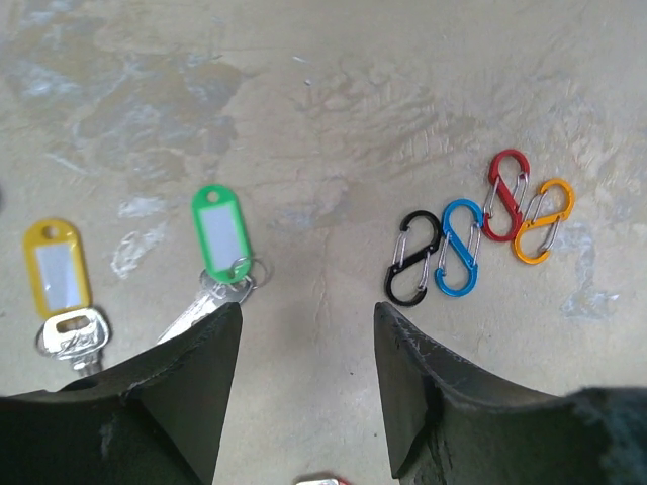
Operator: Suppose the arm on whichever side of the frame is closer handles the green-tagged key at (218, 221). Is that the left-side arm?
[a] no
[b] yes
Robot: b
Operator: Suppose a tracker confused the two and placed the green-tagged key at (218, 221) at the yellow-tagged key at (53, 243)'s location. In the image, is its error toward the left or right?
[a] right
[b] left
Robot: b
